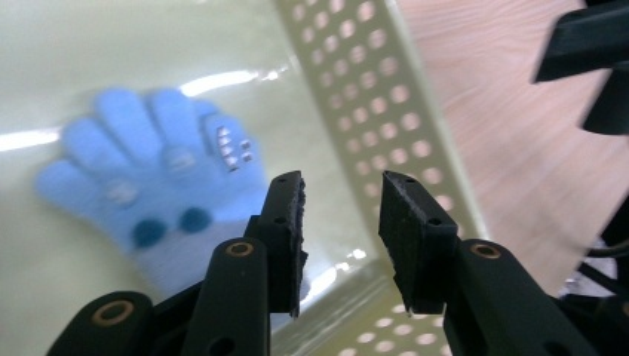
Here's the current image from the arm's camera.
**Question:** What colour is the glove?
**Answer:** Light blue

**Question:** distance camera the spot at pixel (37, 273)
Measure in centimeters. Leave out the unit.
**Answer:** 14.2

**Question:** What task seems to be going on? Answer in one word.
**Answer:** Picking

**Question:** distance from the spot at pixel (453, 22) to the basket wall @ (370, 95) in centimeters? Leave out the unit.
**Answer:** 21.6

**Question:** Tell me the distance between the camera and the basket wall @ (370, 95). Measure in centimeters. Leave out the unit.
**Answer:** 18.2

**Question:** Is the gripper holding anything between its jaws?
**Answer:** No, there is nothing between the jaws.

